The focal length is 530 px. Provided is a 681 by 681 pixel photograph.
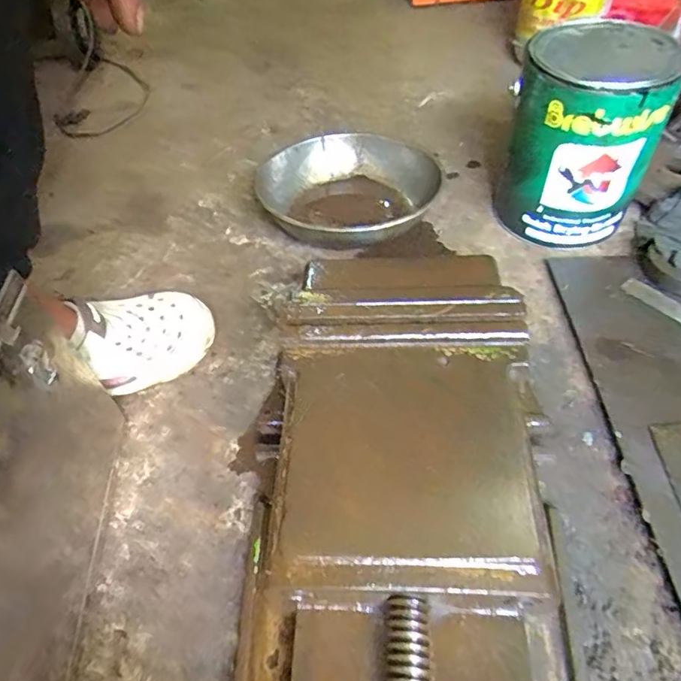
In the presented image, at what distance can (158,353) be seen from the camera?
0.57 metres

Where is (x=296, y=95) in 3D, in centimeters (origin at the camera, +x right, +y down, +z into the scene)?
(-8.6, -47.6, 104.5)

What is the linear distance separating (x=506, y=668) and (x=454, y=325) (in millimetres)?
240

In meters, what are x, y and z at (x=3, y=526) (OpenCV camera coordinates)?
(-0.220, 0.121, 0.346)

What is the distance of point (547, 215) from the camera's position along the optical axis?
64.6 centimetres

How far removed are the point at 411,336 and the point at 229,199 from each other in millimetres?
501

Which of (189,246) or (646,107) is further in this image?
(189,246)

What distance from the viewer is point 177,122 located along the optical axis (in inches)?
41.34

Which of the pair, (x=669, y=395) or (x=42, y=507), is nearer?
(x=42, y=507)

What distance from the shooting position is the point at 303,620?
35.6cm

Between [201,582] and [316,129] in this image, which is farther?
[316,129]

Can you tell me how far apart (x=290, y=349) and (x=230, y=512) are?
0.566 feet

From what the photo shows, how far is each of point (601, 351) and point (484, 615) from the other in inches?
12.81

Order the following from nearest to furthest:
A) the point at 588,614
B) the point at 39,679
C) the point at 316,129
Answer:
1. the point at 39,679
2. the point at 588,614
3. the point at 316,129

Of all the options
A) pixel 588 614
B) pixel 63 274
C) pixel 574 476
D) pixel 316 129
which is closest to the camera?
pixel 588 614

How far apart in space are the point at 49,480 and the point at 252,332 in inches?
10.96

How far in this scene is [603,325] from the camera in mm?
582

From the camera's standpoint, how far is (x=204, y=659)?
41.5cm

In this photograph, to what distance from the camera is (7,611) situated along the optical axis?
0.34 metres

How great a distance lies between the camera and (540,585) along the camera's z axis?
0.32 meters

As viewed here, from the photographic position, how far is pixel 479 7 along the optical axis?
110.5cm

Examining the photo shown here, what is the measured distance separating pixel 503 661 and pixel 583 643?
0.12 m

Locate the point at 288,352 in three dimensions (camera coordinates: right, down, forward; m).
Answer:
(-0.043, 0.010, 0.436)
